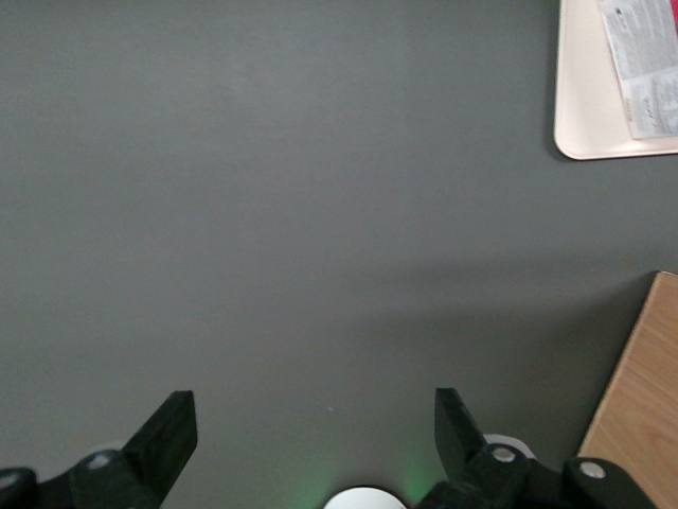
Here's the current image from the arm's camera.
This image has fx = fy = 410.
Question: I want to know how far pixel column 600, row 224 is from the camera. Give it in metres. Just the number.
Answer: 0.544

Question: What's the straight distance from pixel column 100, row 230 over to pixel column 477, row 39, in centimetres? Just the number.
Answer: 56.4

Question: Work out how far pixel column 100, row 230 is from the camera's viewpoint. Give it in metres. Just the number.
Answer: 0.583

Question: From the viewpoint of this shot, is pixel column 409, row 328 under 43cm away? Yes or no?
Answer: No.

